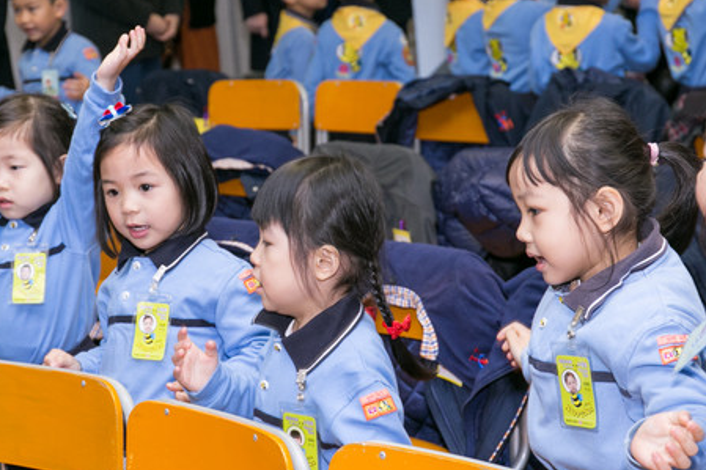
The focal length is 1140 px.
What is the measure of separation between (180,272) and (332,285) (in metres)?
0.44

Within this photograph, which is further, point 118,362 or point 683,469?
point 118,362

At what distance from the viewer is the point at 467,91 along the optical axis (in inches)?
182

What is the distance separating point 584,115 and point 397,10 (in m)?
5.16

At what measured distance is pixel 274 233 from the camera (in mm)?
2172

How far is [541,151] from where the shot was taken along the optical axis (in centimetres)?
195

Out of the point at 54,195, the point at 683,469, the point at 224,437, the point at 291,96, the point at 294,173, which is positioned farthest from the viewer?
the point at 291,96

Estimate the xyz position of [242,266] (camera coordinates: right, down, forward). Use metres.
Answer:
(-0.24, 0.07, 2.49)

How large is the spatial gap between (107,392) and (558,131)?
92cm

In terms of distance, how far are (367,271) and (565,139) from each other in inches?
19.5

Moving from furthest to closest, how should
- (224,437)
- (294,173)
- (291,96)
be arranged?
(291,96)
(294,173)
(224,437)

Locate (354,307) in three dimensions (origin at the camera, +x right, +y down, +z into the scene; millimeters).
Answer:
(3, 136, 2147)

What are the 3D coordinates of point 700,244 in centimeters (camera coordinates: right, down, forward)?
(76, 2, 253)

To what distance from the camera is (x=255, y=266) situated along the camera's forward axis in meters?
2.22

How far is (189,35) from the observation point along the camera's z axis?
7.39m

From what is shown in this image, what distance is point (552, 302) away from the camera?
2008 millimetres

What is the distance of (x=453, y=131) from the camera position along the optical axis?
4.66 m

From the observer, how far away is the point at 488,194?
3.01 metres

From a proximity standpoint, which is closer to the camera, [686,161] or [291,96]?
[686,161]

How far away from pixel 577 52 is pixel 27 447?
321cm

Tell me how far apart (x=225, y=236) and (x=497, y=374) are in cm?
86

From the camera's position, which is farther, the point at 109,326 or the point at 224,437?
the point at 109,326

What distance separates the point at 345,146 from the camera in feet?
12.3
